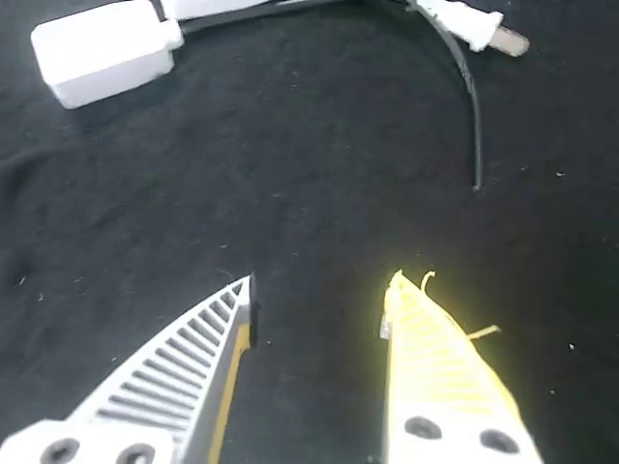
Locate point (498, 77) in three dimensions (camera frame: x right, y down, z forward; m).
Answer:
(0.088, -0.065, 0.195)

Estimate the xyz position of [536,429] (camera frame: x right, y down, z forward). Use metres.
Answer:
(0.084, 0.072, 0.155)

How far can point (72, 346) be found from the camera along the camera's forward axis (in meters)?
0.165

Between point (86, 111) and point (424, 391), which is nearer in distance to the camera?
point (424, 391)

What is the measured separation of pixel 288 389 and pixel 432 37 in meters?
0.163

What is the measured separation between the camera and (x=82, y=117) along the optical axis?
190mm

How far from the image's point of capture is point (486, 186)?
18.1cm

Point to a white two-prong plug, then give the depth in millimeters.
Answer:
(474, 24), 185 millimeters

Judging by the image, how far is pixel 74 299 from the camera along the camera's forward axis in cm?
17.0

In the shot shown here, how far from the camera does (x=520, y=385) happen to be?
0.160 metres

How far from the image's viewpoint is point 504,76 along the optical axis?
0.195m

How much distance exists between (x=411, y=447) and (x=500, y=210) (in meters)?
0.130

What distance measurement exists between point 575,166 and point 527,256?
45mm

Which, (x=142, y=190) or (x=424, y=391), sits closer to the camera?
(x=424, y=391)

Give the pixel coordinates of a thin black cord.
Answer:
(476,113)

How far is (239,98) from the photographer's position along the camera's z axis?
19.3 centimetres

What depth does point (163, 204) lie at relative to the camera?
179 mm

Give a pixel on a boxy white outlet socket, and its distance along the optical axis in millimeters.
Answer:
(105, 49), 176 millimeters

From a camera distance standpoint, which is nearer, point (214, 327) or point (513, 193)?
point (214, 327)

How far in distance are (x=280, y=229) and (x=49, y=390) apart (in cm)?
10.3
